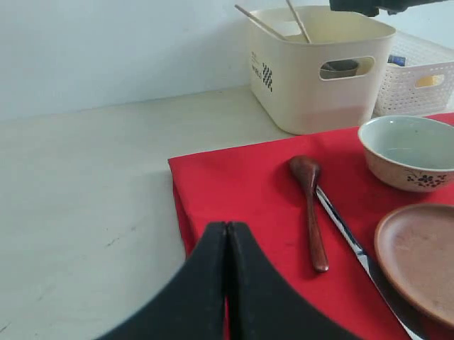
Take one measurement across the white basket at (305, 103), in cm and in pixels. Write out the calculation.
Physical size ≈ 22.4 cm
Edges: (250, 70), (384, 70)
Apparent size = 384 - 250 = 134 px
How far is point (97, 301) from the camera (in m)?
0.314
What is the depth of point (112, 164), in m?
0.493
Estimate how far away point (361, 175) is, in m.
0.434
